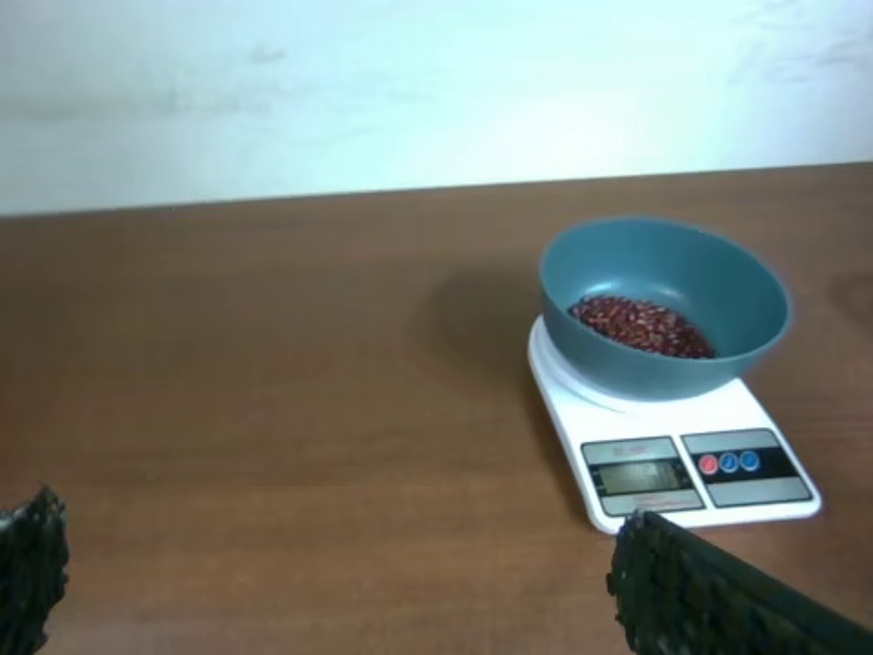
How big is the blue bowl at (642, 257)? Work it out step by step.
Actual size ~ 16.3 cm
Edges: (544, 308), (792, 308)
Size in the image = 792 - 544 = 248 px
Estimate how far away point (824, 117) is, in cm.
71.7
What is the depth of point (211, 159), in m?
0.700
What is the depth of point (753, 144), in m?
0.734
